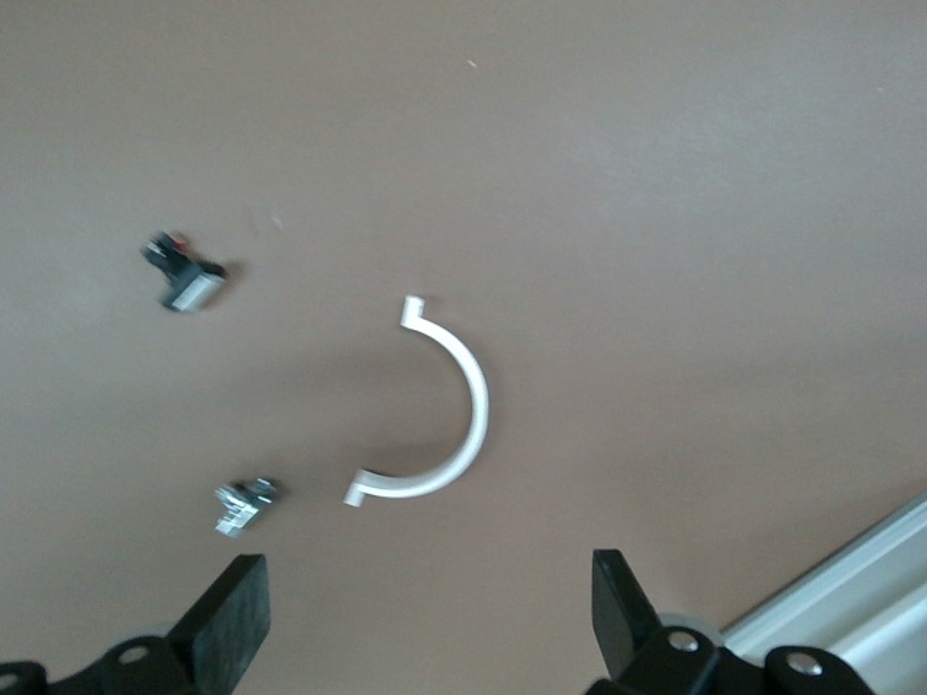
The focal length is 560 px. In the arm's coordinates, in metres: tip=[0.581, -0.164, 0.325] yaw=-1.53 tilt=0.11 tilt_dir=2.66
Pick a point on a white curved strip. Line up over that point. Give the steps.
White curved strip: at (368, 484)
Where the gripper would land: (476, 356)
Gap right in the picture ≈ -0.098 m
Gap up in the picture ≈ -0.112 m
Picture right, in the arm's axes = (cos(yaw), sin(yaw)) = (cos(-1.53), sin(-1.53)) = (0.041, -0.999)
Picture up, in the arm's axes = (-sin(yaw), cos(yaw)) = (0.999, 0.041)
Move = gap right × picture right + gap up × picture up = -0.098 × (0.041, -0.999) + (-0.112) × (0.999, 0.041) = (-0.116, 0.093) m
Goal = tip + move = (0.581, -0.164) + (-0.116, 0.093) = (0.465, -0.071) m
Distance to move = √((-0.116)² + 0.093²) = 0.149 m
Lined up before the move (within 0.02 m)? 0.149 ≥ 0.02, so no
